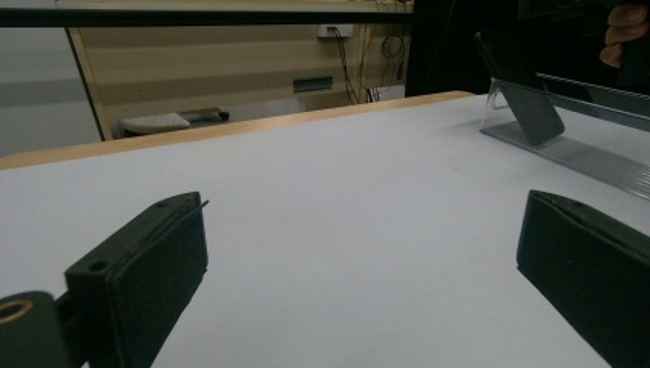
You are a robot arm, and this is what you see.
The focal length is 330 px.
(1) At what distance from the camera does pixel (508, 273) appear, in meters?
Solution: Estimated at 0.228m.
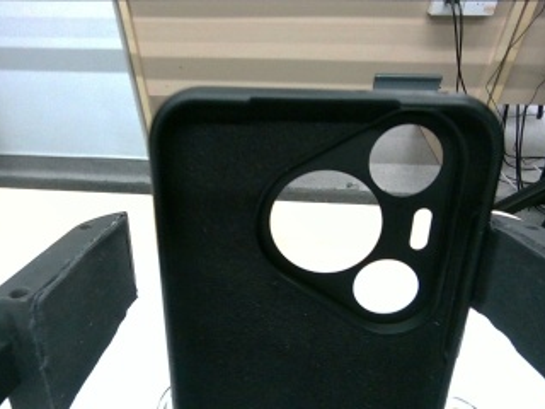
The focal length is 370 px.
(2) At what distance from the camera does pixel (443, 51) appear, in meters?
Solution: Estimated at 1.139m.
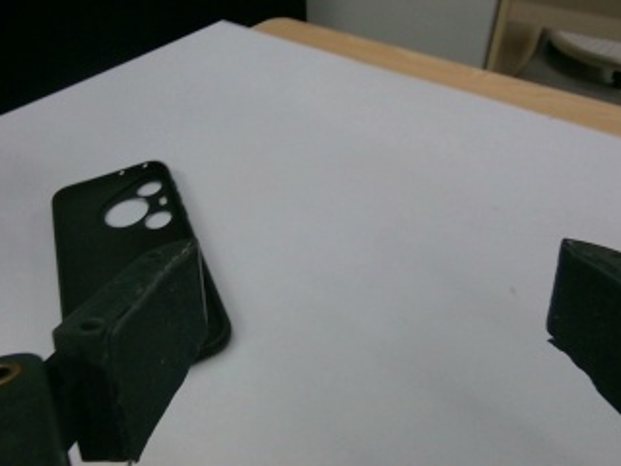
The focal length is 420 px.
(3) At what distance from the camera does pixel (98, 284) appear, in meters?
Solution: Estimated at 0.252m.
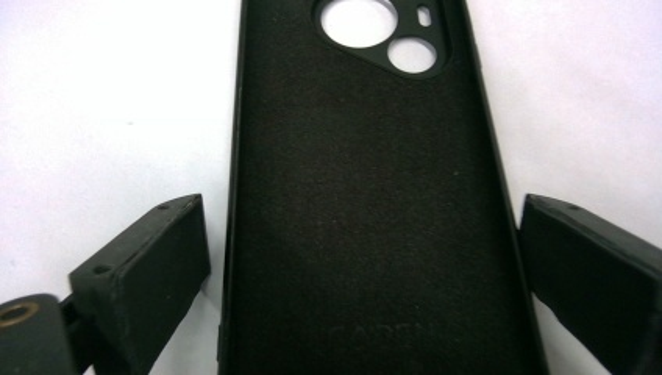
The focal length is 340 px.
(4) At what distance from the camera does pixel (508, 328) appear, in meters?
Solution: Estimated at 0.082m.
